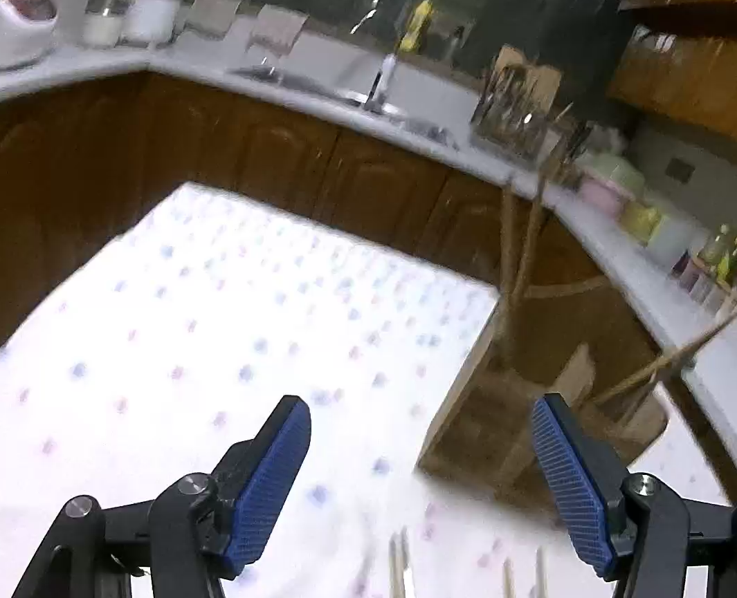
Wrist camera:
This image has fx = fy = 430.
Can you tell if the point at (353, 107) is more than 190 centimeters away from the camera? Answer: Nope.
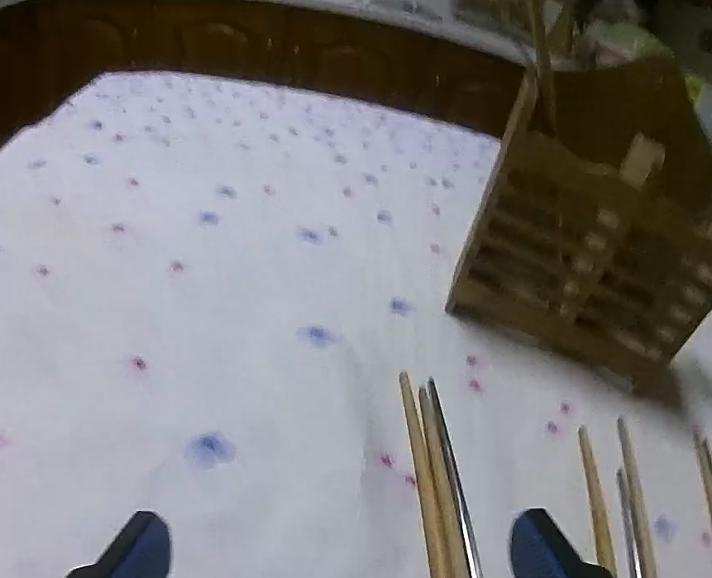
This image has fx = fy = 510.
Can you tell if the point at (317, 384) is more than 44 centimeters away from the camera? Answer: Nope.
